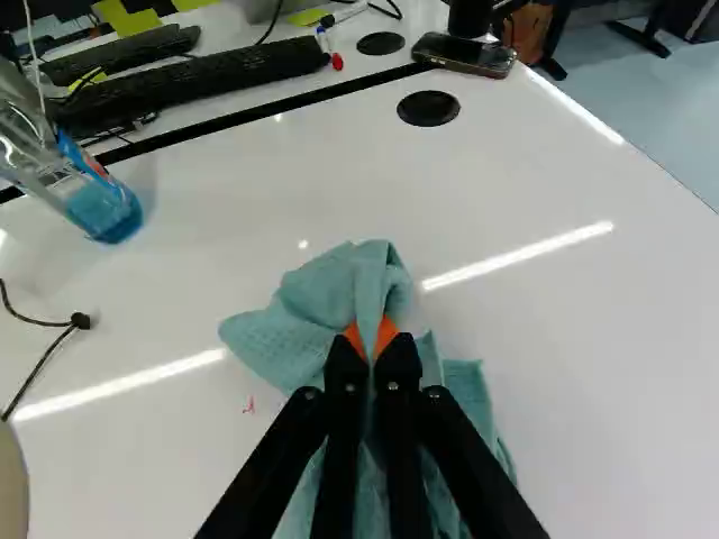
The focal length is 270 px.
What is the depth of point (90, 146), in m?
0.415
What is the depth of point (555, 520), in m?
0.165
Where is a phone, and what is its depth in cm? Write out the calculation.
Pixel: (492, 61)
Opposite edges: (416, 44), (512, 62)
Size in the image = sqrt((512 - 416)**2 + (62 - 44)**2) = 98 px
True size ~ 15.9 cm
Depth = focal length * true size / size in the image = 270 * 15.9 / 98 = 43.8 cm
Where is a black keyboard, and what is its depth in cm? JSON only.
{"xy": [163, 42], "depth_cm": 55.0}
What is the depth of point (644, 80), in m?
1.713
